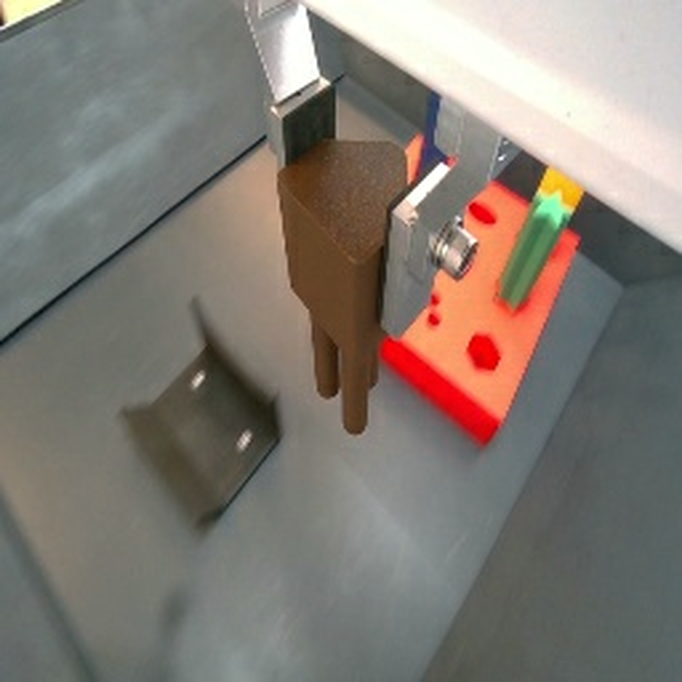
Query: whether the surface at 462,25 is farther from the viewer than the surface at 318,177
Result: no
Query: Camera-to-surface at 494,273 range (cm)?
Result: That's 47.3 centimeters.
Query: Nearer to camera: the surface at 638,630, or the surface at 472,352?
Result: That would be the surface at 638,630.
